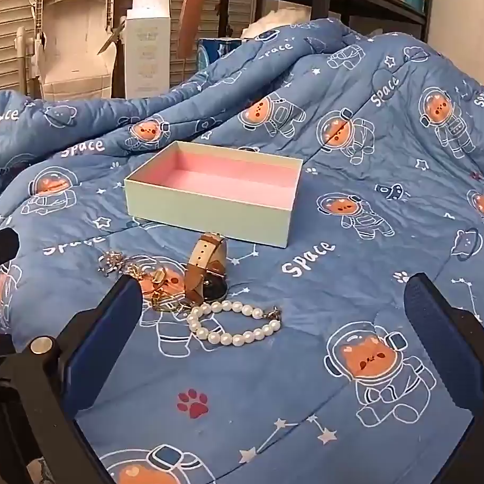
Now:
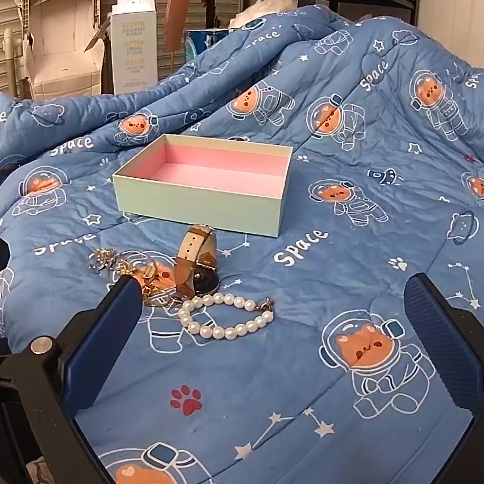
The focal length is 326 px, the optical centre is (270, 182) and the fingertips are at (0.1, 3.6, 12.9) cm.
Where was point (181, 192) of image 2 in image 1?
[190, 199]
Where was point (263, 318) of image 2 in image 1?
[270, 326]
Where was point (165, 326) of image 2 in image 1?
[174, 331]
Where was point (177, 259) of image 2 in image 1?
[187, 266]
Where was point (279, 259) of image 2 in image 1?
[287, 269]
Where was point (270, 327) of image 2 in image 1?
[276, 335]
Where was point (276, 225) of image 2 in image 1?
[285, 236]
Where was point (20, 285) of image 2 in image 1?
[27, 284]
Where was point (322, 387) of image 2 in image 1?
[327, 396]
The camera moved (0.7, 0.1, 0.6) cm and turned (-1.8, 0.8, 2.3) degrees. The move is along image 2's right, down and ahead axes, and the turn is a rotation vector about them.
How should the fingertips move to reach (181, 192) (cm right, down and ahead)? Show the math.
In image 1: (190, 199)
Lens distortion: small
Without the rotation = (190, 199) rotated by (1.8, -0.8, -2.3) degrees = (186, 192)
Parallax in x = 186 - 181 = 5 px, too small to triangulate
Estimated depth ≈ 34.2 cm
Right of the camera ≈ -9.7 cm
Down from the camera ≈ 1.1 cm
From the fingertips = (right, down, depth) - fingertips = (-9.7, 1.1, 34.2) - (0.1, 3.6, 12.9) = (-9.8, -2.5, 21.3) cm
Between the fingers? no
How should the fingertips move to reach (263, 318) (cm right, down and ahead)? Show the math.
In image 1: (270, 326)
Lens distortion: too large to triangulate
Estimated depth ≈ 24.6 cm
Right of the camera ≈ -0.6 cm
Down from the camera ≈ 11.0 cm
From the fingertips = (right, down, depth) - fingertips = (-0.6, 11.0, 24.6) - (0.1, 3.6, 12.9) = (-0.7, 7.4, 11.7) cm
Between the fingers? no
